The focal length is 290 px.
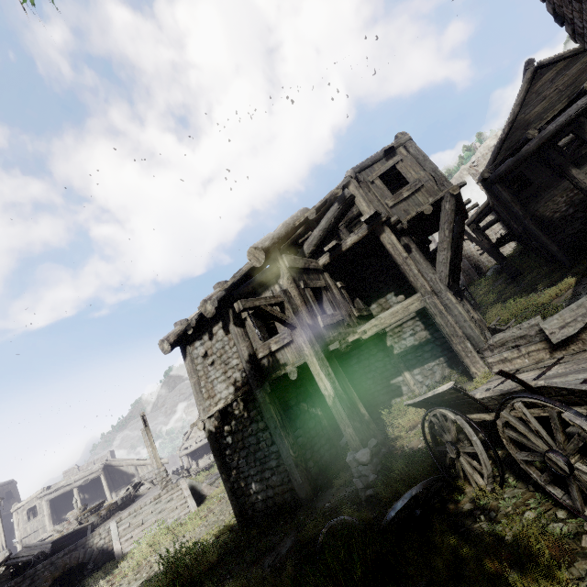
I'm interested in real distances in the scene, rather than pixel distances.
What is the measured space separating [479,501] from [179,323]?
948 centimetres

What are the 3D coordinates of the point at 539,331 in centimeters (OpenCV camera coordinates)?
(358, 55, 426)

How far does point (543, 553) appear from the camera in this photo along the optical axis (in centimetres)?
244

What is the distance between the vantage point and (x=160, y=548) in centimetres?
1273

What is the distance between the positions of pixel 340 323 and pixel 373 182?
6046mm

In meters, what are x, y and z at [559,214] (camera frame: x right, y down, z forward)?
(13.02, -3.89, 14.39)

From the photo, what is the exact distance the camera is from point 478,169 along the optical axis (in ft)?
115

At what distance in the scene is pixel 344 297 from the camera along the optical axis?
10227 mm

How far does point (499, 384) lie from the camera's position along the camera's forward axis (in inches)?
182

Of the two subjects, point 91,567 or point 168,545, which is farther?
point 91,567

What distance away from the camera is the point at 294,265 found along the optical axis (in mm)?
8680

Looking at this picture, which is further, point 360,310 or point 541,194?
point 541,194

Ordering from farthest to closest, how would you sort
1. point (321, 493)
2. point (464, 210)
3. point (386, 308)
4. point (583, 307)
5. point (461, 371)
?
point (464, 210), point (386, 308), point (461, 371), point (321, 493), point (583, 307)

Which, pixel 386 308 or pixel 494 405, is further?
pixel 386 308

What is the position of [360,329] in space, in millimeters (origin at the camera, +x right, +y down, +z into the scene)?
(2153, 1157, 9375)

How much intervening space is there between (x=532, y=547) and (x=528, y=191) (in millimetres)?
17536

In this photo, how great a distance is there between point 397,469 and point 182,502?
54.0 feet

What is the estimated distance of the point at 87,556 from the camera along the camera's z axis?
1467 cm

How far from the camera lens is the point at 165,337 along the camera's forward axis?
9.83m

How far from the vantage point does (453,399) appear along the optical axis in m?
4.11

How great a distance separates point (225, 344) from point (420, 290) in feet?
20.0

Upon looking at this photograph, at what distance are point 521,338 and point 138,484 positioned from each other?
2861cm

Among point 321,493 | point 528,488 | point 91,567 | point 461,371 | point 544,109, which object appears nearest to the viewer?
point 528,488
